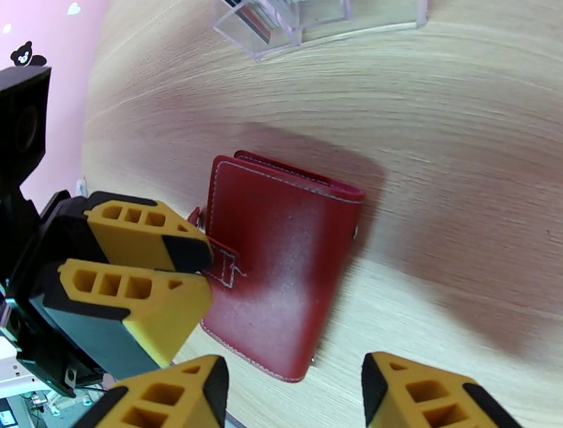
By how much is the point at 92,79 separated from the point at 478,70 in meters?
0.58

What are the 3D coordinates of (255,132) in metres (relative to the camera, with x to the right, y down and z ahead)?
(-0.020, -0.048, 0.156)

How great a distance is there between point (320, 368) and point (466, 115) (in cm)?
14.4

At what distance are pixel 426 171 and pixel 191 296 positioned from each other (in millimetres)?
102

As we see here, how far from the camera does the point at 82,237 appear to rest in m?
0.12

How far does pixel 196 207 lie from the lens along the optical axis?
0.19 meters

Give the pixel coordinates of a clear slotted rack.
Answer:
[310, 21]

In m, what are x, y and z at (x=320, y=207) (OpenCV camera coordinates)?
(0.011, -0.005, 0.112)

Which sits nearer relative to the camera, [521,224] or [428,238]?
[521,224]

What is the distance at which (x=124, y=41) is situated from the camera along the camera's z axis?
28.4 centimetres

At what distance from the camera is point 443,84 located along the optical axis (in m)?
0.09

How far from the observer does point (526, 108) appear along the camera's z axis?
0.07 m

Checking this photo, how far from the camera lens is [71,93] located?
1.425 ft

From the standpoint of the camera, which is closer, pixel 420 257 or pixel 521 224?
pixel 521 224

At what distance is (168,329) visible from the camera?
0.10m

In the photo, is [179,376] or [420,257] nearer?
[179,376]

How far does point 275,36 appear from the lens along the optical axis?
136 mm

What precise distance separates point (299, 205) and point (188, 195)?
0.12 m
